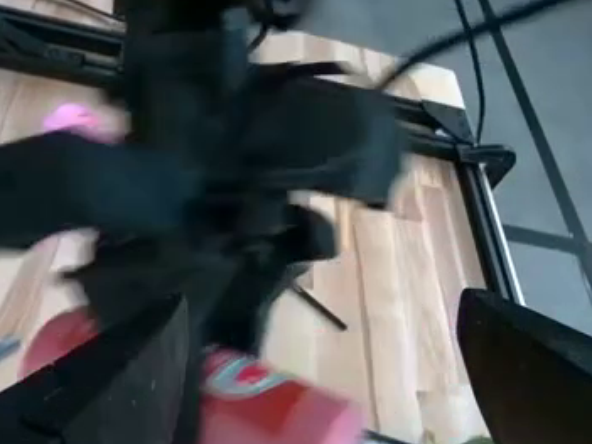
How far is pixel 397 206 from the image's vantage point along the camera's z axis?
0.587 metres

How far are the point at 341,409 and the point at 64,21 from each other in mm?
542

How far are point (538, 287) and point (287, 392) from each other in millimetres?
1808

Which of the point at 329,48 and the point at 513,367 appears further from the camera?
the point at 329,48

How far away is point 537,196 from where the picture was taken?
2.088 m

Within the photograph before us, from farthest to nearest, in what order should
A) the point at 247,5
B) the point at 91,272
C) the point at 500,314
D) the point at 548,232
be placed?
the point at 548,232 > the point at 247,5 > the point at 91,272 > the point at 500,314

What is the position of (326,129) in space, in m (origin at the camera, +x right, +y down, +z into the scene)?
(0.011, -0.033, 0.196)

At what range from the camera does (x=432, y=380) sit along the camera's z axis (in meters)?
0.472

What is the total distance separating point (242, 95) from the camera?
20.6 centimetres

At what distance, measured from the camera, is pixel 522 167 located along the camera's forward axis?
7.118 ft

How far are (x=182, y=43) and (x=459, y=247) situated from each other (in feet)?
1.444

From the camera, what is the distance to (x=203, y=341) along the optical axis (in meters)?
0.192

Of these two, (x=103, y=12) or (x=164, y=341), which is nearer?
(x=164, y=341)

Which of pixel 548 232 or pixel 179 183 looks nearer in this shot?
pixel 179 183

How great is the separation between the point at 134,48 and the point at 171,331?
0.501 ft

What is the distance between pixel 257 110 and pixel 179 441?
12.3 cm

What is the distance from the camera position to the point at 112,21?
2.024 ft

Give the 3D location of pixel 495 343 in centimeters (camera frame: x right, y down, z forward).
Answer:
(3.6, 2.2, 9.9)

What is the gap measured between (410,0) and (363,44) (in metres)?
0.564

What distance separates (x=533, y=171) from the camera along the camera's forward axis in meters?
2.177

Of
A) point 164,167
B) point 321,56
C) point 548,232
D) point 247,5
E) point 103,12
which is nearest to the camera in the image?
point 164,167

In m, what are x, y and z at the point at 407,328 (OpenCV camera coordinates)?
(0.100, 0.096, 0.497)

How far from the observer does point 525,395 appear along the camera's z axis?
0.089 meters
